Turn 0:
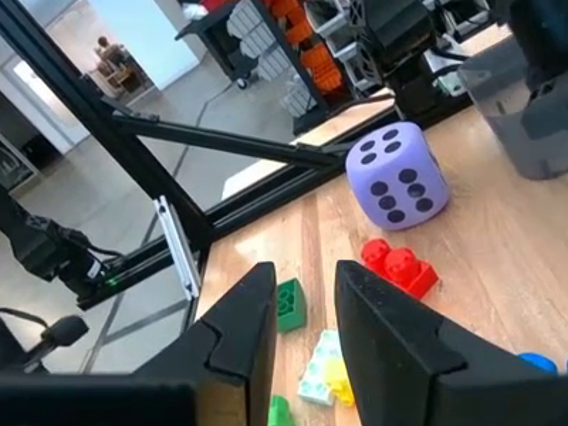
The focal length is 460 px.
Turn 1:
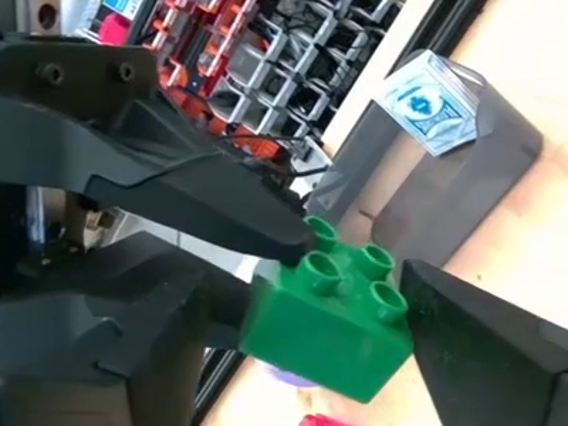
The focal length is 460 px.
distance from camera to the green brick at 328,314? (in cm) 9.5 cm.
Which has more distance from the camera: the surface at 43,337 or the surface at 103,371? The surface at 43,337.
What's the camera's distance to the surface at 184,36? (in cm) 203.2 cm.
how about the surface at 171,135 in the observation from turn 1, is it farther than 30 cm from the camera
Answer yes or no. No.
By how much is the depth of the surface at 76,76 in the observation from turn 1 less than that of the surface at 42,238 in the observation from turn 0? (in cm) 58.7 cm.
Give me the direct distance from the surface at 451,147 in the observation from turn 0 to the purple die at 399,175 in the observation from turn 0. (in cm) 13.4 cm.
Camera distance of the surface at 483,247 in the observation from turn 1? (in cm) 38.1 cm.
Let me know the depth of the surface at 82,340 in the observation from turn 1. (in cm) 6.6 cm.
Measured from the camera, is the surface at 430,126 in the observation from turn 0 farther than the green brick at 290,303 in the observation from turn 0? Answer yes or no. Yes.
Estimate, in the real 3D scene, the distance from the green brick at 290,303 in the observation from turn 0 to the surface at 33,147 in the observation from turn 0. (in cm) 548.8 cm.
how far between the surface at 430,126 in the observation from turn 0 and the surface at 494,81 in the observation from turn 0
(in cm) 9.8 cm.
